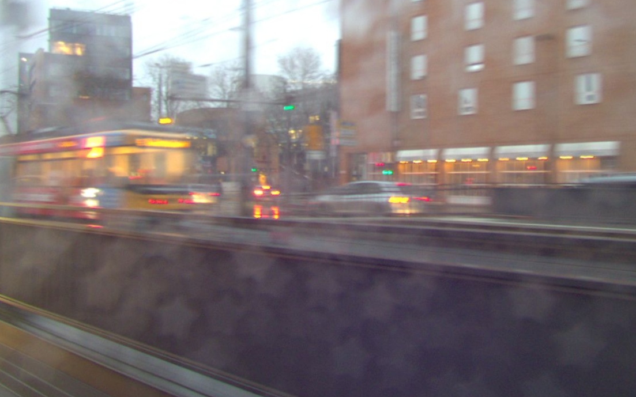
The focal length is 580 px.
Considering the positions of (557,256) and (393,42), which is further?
(557,256)

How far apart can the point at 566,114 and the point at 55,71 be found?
67.0 m

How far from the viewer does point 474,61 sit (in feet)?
123

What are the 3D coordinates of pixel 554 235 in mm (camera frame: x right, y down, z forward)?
(4604, 691, 11164)

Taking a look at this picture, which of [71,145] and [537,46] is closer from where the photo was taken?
[71,145]

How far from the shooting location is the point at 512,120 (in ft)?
117

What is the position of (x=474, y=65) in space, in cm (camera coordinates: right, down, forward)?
(1044, -864, 3778)

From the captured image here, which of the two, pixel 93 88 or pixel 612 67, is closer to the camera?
pixel 612 67

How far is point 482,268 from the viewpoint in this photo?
9.85 meters

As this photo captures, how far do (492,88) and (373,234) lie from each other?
25564 millimetres

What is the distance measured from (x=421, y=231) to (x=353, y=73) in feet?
109

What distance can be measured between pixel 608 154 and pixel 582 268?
24.6 metres

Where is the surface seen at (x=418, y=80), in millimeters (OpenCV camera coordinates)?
(7200, -8218, 40680)

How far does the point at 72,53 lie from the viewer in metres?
76.9

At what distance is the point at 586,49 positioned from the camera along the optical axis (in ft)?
107

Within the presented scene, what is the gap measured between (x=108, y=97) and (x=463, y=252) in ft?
222

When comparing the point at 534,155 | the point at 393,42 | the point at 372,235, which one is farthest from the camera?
the point at 534,155

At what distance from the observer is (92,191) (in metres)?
18.3

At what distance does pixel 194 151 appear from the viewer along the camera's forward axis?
1803 centimetres

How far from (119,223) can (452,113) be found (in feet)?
88.2

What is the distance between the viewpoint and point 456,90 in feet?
126

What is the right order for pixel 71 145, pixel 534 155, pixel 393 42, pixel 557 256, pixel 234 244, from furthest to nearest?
pixel 534 155, pixel 71 145, pixel 234 244, pixel 557 256, pixel 393 42

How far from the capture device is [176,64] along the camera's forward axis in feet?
86.1
